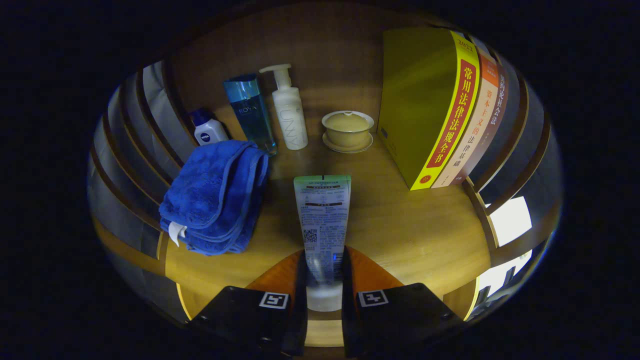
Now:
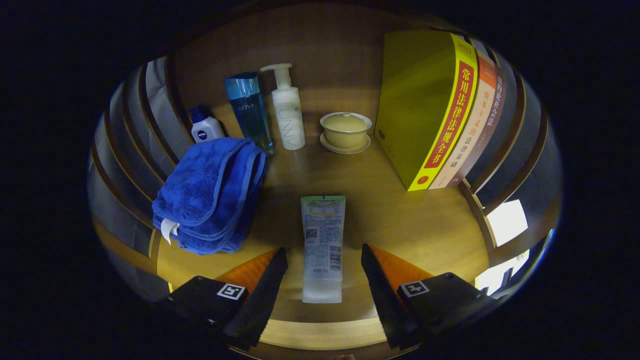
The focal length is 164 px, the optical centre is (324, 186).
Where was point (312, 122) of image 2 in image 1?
[314, 120]
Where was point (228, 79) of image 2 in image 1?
[227, 82]
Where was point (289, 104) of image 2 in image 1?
[290, 105]
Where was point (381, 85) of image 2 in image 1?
[382, 83]
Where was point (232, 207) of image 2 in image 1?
[237, 209]
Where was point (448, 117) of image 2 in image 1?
[450, 117]
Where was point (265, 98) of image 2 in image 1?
[265, 99]
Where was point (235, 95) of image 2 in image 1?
[235, 97]
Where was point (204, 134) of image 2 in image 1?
[207, 136]
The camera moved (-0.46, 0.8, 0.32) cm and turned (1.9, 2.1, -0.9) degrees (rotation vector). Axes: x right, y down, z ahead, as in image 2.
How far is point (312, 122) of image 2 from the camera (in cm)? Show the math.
In image 1: (314, 120)
Lens distortion: too large to triangulate
Estimated depth ≈ 29.7 cm
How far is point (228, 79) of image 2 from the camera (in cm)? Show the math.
In image 1: (227, 82)
Lens distortion: too large to triangulate
Estimated depth ≈ 14.7 cm
